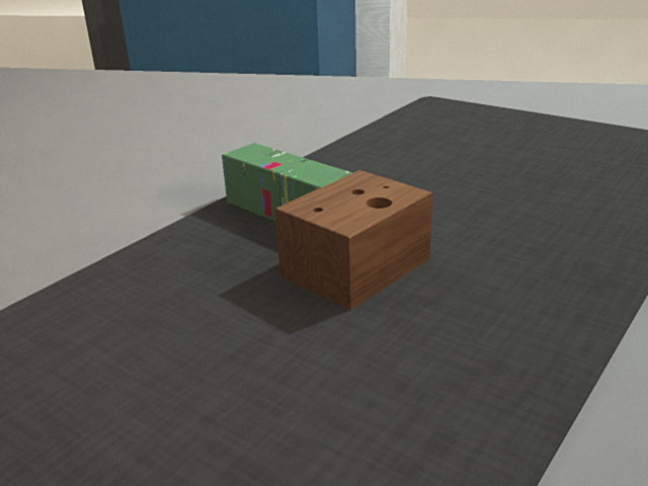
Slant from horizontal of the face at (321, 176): 0°
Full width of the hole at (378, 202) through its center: 1.6 cm
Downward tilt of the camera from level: 28°
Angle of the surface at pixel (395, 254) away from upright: 0°
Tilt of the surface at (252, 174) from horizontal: 90°
